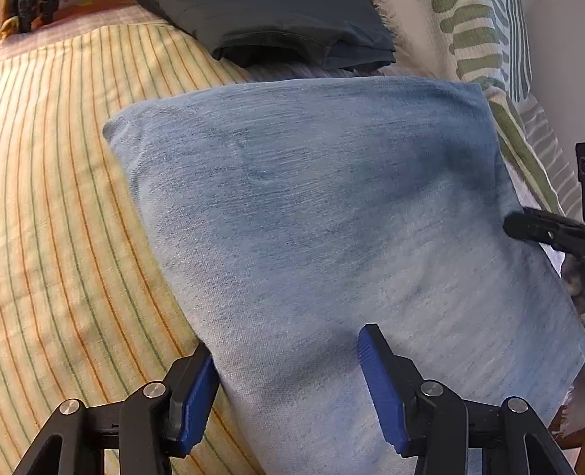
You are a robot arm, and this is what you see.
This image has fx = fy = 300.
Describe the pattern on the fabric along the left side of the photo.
thin, dark parallel stripes
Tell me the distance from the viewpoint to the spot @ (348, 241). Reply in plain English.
I'd say 14.1 cm.
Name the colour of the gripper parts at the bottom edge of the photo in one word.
Black
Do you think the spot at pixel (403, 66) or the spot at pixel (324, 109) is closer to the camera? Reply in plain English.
That would be the spot at pixel (324, 109).
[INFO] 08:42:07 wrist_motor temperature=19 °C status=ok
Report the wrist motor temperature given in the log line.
The wrist motor temperature is 19 °C.
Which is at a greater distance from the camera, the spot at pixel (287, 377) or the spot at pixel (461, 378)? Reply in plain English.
I'd go with the spot at pixel (461, 378).
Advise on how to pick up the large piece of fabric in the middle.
Pinch a raised fold or edge of the fabric and lift it slowly so it doesn't drag the bedding along.
